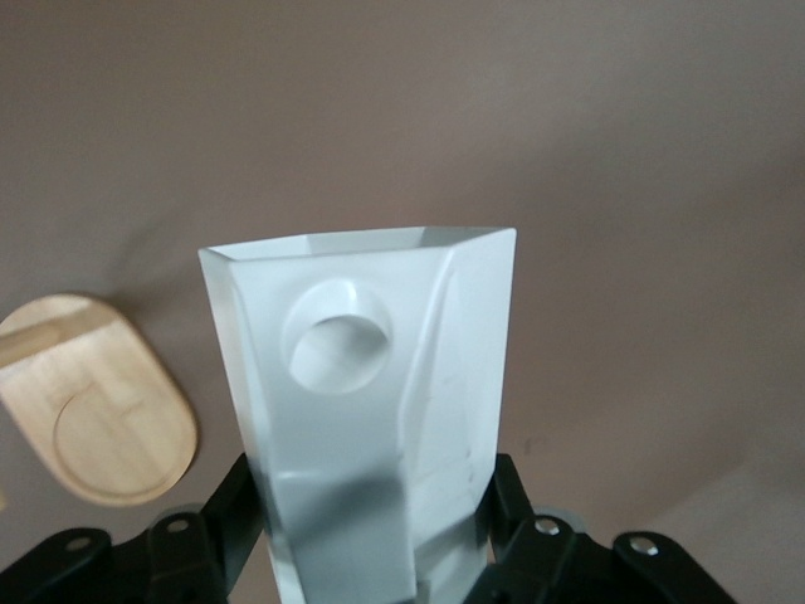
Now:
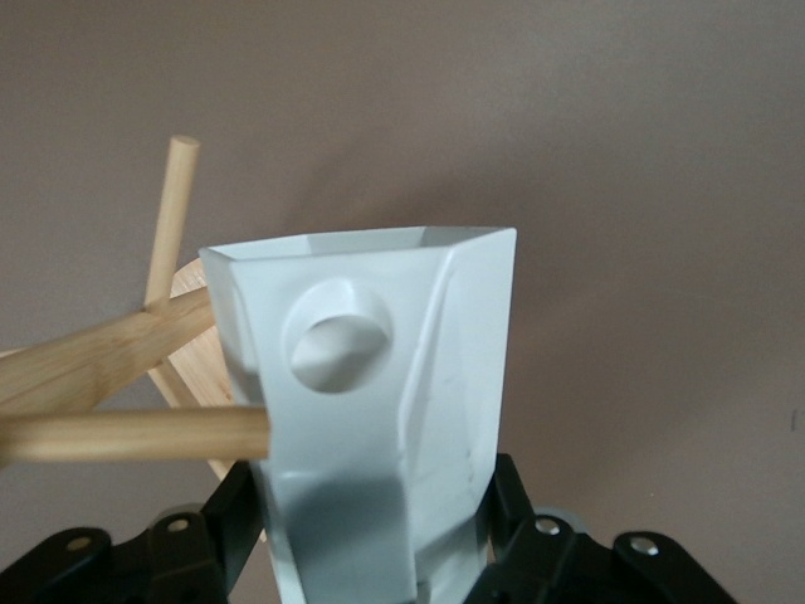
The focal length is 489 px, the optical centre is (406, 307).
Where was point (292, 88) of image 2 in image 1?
[108, 177]
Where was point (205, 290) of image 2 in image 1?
[27, 330]
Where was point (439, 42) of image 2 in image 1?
[227, 145]
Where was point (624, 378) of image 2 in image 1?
hidden
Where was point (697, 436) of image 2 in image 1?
hidden
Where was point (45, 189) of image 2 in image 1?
out of view
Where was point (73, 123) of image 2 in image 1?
out of view
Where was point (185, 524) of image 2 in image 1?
on the gripper
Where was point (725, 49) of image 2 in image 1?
[464, 157]
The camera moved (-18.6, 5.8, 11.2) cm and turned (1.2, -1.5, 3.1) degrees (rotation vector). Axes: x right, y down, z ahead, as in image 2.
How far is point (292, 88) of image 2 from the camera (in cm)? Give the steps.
In image 1: (108, 177)
Lens distortion: small
With the camera's turn undone = (108, 177) rotated by (-1.2, 1.5, -3.1) degrees = (121, 205)
Parallax in x = 121 − 292 = -171 px
Pixels from centre = 121 − 406 = -285 px
Depth = (focal length × move right − pixels from centre × move ahead) ÷ parallax = (489 × (-18.6) − (-285) × 11.2) ÷ (-171) = (-9095.4 − (-3192)) ÷ (-171) = -5903.4 ÷ (-171) = 34.5 cm
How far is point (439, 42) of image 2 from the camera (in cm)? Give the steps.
In image 1: (227, 145)
Lens distortion: small
With the camera's turn undone = (227, 145) rotated by (-1.2, 1.5, -3.1) degrees = (234, 167)
Parallax in x = 234 − 439 = -205 px
Pixels from centre = 234 − 406 = -172 px
Depth = (focal length × move right − pixels from centre × move ahead) ÷ parallax = (489 × (-18.6) − (-172) × 11.2) ÷ (-205) = (-9095.4 − (-1926.4)) ÷ (-205) = -7169 ÷ (-205) = 35.0 cm
